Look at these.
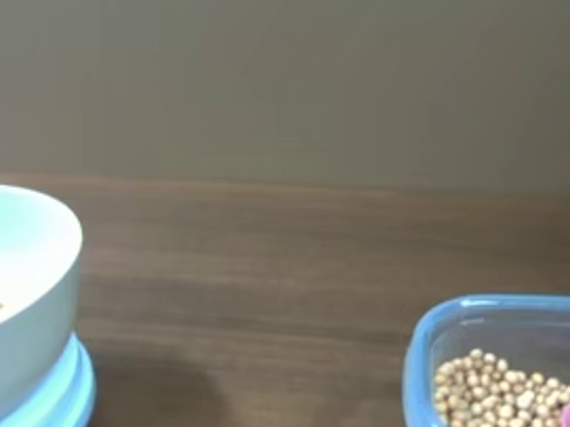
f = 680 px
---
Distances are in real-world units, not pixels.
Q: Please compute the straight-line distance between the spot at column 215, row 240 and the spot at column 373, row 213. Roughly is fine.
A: Straight line: 137 mm.
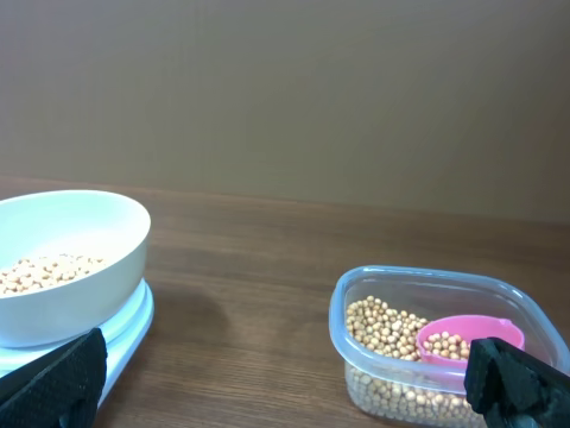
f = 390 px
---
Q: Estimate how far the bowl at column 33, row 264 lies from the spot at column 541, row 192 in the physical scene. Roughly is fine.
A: My estimate is 670 mm.
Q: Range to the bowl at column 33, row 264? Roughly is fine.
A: Looks like 346 mm.
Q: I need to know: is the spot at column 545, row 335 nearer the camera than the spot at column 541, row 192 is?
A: yes
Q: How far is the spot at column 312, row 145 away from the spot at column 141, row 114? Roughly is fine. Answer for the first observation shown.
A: I'd say 160 mm.
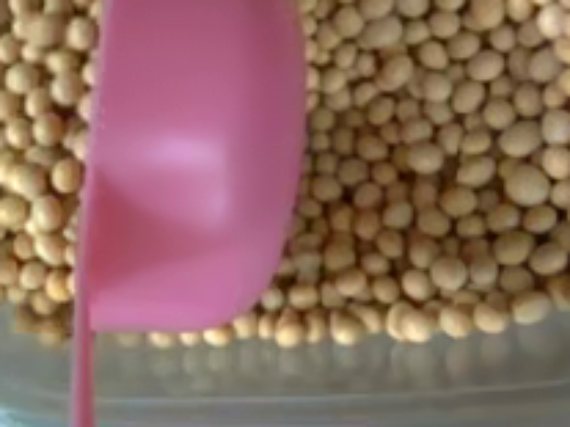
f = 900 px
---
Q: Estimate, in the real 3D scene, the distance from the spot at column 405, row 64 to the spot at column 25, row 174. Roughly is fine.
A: The distance is about 82 mm.
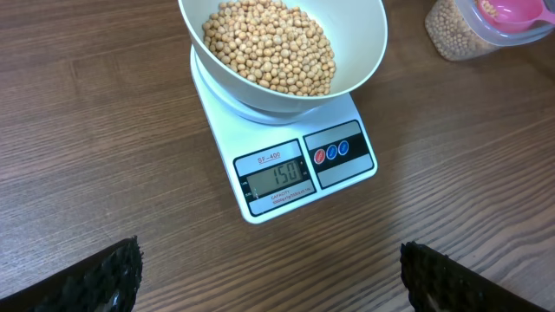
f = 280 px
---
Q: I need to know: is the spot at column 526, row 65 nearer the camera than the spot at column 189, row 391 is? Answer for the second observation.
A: no
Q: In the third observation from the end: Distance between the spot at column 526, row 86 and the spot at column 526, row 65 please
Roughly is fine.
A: It's about 27 mm.
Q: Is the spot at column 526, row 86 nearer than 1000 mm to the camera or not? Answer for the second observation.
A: yes
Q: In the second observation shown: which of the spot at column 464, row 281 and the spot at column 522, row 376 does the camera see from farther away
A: The spot at column 464, row 281 is deeper.
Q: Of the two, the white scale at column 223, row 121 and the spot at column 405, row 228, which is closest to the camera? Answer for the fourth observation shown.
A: The white scale at column 223, row 121 is closest.
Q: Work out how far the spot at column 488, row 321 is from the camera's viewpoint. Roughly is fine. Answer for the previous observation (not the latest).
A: That's 181 mm.
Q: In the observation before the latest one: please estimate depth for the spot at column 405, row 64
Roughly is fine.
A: The spot at column 405, row 64 sits about 191 mm away.
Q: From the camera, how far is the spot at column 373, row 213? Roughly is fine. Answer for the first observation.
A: It's roughly 583 mm from the lens.
